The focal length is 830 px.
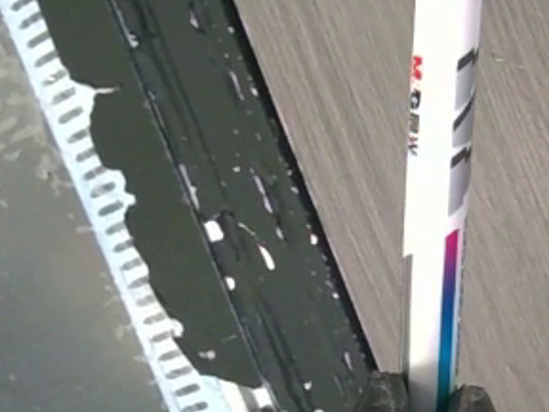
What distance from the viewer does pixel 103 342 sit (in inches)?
19.89

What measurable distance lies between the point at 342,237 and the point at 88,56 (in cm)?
17.1

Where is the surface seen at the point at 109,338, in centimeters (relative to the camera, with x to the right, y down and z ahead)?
(-9.3, 7.8, 50.3)

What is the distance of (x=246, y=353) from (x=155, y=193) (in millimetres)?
101

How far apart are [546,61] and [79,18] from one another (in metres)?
0.253

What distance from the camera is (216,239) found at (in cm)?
46.3

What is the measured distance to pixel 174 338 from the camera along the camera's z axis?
1.578 ft

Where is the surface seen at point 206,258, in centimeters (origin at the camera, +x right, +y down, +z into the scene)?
(-3.5, 2.9, 46.7)

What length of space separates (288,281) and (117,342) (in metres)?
0.118

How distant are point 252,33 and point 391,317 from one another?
0.528 ft

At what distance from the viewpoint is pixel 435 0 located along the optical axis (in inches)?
4.68

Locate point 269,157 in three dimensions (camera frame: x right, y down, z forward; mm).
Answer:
(0, -25, 444)

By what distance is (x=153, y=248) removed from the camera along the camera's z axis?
48.1 cm

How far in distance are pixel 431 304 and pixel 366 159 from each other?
0.293 metres

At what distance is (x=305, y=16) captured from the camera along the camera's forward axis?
0.427 m

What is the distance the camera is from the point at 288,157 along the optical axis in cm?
44.2

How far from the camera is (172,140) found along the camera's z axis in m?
0.470

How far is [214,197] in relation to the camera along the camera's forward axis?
0.461 metres
